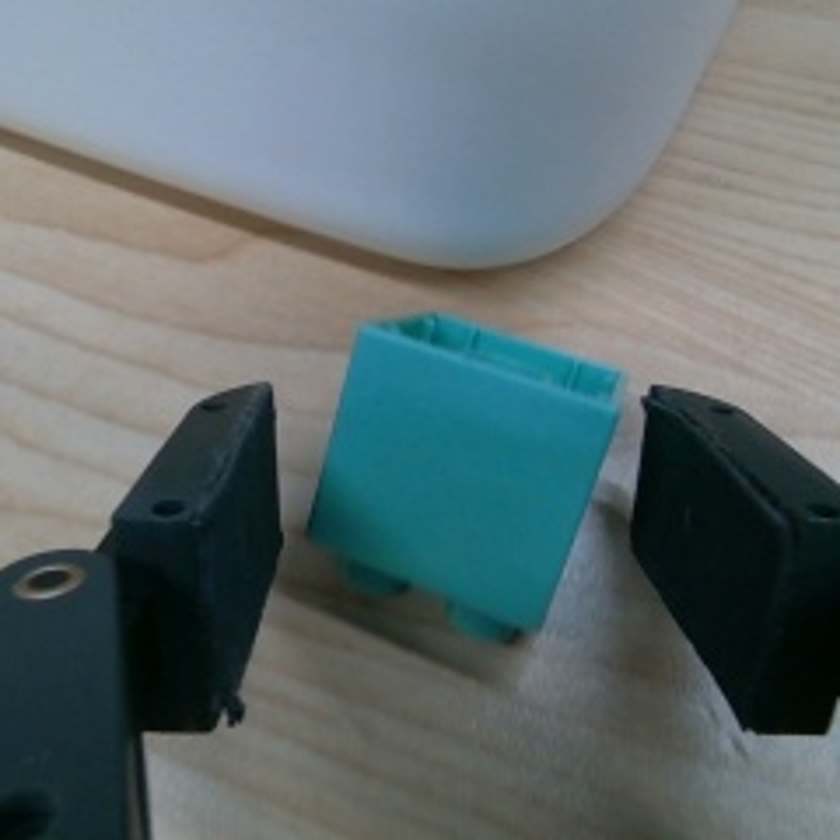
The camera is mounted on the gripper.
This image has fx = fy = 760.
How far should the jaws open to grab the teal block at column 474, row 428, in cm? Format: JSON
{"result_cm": 3.1}

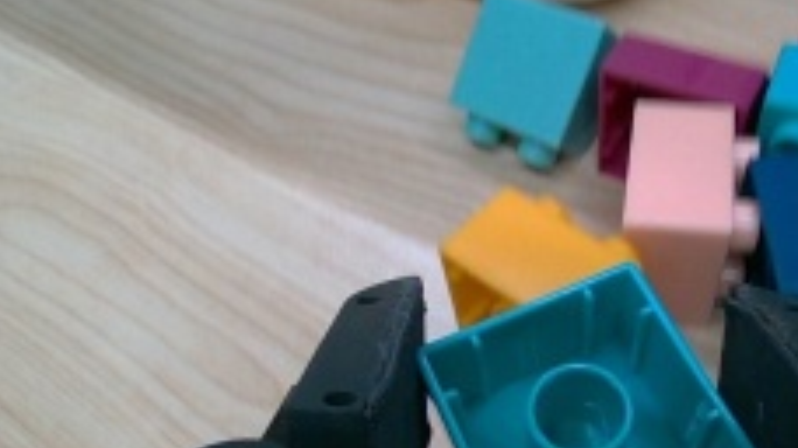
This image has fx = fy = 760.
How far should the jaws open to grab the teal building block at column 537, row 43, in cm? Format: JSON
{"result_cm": 3.3}

